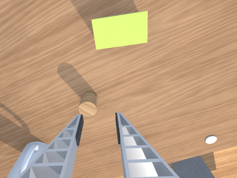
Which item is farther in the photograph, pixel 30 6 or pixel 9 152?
pixel 9 152

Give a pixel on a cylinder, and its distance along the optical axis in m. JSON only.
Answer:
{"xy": [88, 104], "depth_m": 0.225}

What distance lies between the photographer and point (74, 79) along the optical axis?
0.24 m

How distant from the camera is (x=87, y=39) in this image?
214 mm

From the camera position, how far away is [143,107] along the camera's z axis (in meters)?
0.29

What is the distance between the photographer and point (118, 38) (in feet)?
0.56

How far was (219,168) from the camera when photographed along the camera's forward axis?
1940 mm

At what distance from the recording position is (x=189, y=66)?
25.2 centimetres

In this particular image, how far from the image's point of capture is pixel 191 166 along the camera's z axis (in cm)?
161.8

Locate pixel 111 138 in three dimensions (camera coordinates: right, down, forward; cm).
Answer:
(-1.9, 11.5, 32.1)

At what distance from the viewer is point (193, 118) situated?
1.016 ft

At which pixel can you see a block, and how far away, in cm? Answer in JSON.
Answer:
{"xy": [121, 30], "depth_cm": 16.6}

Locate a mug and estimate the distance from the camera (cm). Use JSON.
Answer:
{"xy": [17, 164], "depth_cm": 26.0}

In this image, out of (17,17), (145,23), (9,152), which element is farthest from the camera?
(9,152)

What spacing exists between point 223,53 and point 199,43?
0.05m

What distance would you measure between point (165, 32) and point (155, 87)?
0.09 metres

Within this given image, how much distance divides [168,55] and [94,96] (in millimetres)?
143

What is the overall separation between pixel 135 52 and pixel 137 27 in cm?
6.7

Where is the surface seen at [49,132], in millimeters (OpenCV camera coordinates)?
(-158, 99, 299)

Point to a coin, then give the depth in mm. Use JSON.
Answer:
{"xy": [210, 139], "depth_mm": 342}

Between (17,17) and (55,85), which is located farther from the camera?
(55,85)
